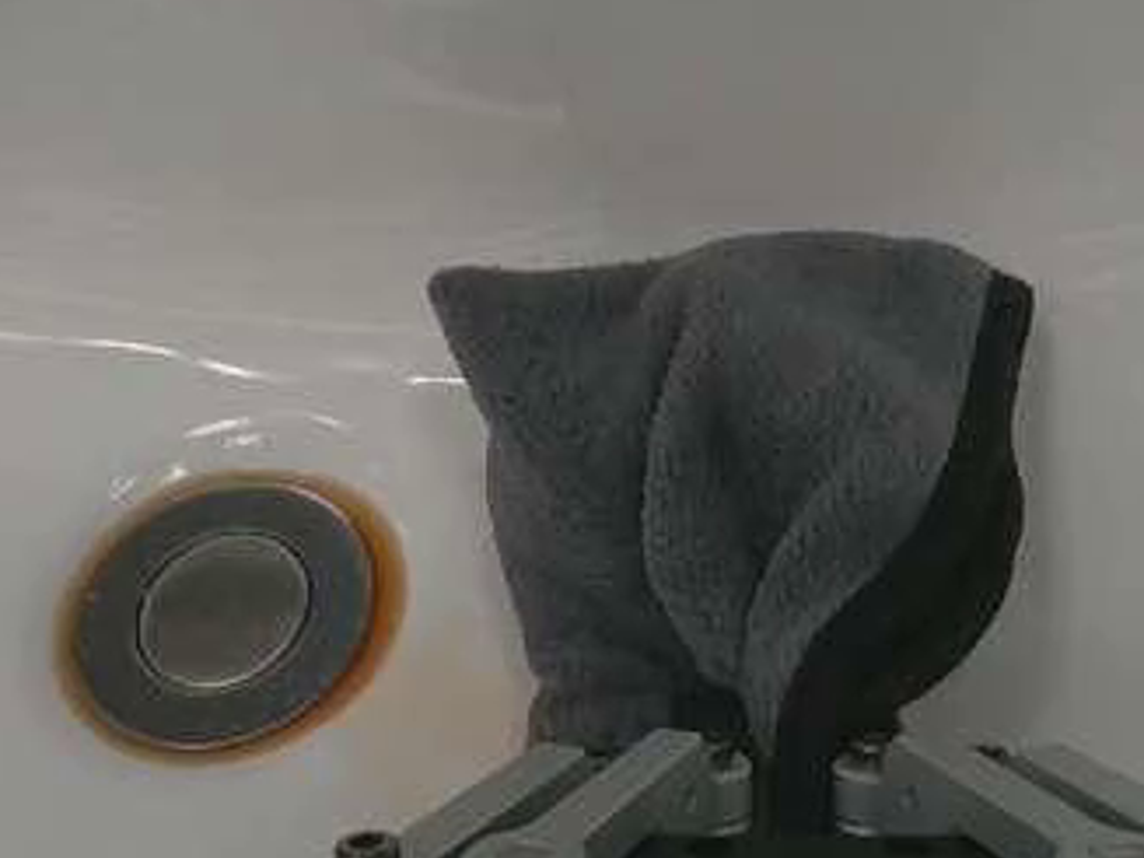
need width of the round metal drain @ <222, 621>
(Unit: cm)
About 5.8 cm.
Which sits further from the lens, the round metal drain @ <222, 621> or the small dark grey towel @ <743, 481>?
The round metal drain.
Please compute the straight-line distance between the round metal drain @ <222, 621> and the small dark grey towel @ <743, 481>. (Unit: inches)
About 5.2 in.
